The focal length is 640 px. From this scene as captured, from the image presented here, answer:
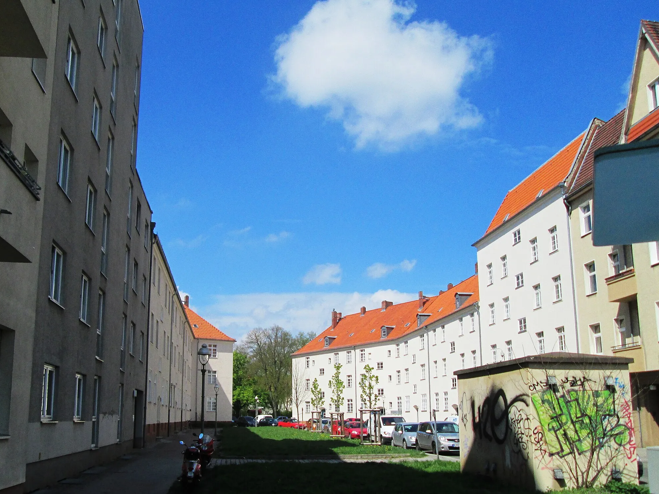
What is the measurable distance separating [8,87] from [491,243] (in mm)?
35810

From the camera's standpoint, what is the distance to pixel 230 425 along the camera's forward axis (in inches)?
2916

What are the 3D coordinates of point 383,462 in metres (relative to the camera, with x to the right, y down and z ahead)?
(1.73, 6.97, 20.68)

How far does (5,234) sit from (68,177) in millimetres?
7878

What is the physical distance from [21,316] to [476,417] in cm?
1058

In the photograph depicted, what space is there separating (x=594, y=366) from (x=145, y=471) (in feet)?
42.2

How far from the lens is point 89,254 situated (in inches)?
726

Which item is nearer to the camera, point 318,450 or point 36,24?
point 36,24

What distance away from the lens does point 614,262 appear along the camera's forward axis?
28053 mm

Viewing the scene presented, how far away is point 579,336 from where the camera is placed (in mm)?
30863

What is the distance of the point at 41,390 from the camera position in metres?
13.4

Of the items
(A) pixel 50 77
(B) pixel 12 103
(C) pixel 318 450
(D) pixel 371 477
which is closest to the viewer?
(B) pixel 12 103

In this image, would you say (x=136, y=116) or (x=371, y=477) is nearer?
(x=371, y=477)

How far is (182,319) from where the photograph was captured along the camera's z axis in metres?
58.0

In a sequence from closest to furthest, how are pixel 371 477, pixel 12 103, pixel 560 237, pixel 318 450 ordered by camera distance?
pixel 12 103 → pixel 371 477 → pixel 318 450 → pixel 560 237

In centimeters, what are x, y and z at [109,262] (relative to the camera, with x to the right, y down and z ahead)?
(-748, 52, 2168)

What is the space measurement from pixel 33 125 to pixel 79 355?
736 centimetres

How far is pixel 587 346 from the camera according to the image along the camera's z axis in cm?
3004

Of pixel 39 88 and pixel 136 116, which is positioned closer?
pixel 39 88

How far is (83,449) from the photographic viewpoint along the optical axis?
700 inches

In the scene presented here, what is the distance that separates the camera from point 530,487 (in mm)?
12866

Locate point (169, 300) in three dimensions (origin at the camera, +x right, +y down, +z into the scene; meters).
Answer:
(-11.71, 3.92, 46.62)

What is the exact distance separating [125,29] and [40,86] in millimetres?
13440
